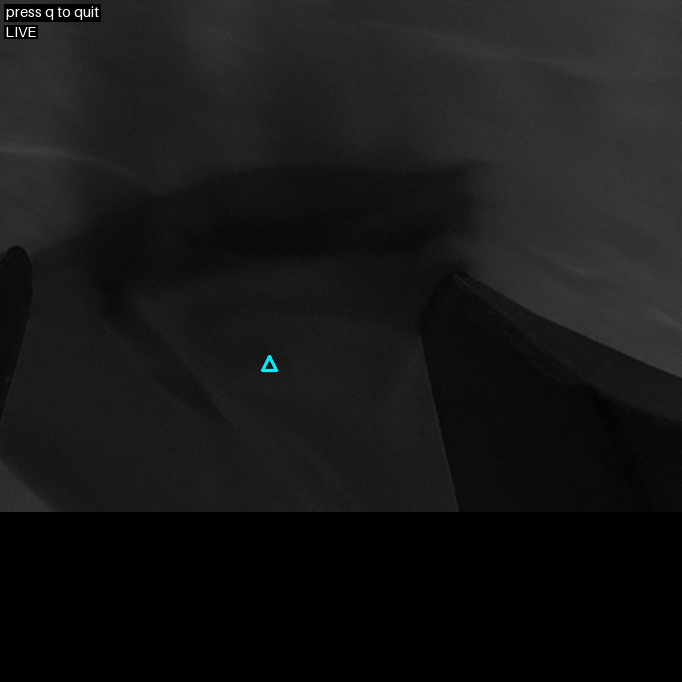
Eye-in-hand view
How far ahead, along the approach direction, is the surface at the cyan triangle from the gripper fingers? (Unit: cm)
About 1.8cm
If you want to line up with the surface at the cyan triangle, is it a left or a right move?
Right
